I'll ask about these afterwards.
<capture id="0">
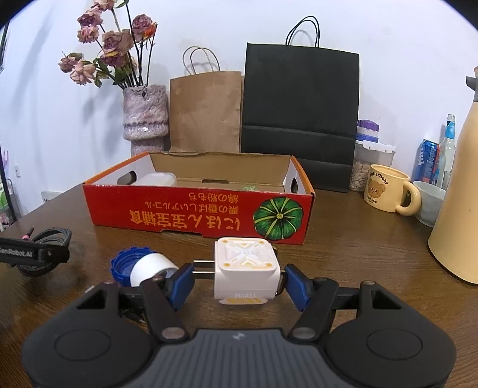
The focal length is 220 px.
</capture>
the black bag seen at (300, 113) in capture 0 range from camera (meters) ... 0.419
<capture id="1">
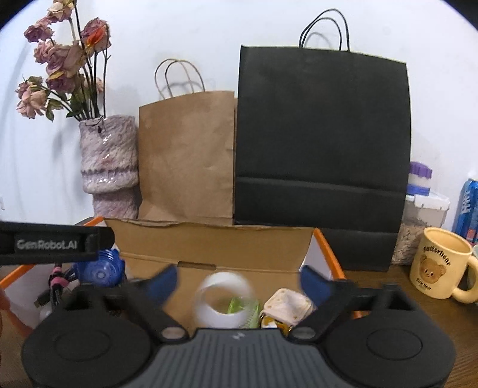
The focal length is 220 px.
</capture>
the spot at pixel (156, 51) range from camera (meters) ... 0.361
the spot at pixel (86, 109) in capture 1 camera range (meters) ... 0.324
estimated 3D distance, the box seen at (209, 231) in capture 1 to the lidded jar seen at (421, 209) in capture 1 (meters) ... 0.320
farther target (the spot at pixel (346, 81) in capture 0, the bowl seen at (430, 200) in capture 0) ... spot at pixel (346, 81) in capture 0
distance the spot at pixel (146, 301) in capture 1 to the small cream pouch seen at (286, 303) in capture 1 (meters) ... 0.156
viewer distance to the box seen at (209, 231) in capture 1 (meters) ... 0.294
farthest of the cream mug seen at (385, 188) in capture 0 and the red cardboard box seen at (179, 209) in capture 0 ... cream mug
